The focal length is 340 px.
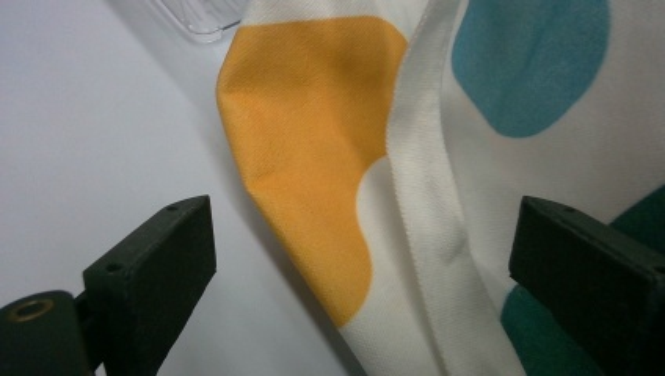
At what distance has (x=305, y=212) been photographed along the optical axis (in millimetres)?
124

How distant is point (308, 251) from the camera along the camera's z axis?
11.8 centimetres

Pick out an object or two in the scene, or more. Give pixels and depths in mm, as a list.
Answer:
- cream strap (424, 196): 121 mm

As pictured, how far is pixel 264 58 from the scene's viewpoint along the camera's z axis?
0.406 feet

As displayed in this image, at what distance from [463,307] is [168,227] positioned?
9.6 cm

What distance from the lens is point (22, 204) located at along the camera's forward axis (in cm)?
12.2

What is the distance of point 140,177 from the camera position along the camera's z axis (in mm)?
133

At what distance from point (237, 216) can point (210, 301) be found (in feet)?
0.10

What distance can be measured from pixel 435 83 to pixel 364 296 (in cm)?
7.7

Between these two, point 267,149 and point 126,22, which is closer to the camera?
point 267,149

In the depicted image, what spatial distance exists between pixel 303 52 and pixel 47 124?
0.348 feet

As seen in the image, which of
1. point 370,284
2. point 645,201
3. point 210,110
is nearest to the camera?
point 645,201

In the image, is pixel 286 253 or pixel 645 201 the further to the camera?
pixel 286 253

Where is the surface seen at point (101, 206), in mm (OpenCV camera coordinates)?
(-86, 7, 126)

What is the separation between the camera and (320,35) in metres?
0.12

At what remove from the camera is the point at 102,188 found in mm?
129

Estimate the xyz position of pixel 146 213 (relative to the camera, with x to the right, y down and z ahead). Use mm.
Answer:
(-70, 10, 128)

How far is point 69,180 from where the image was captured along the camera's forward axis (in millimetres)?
128
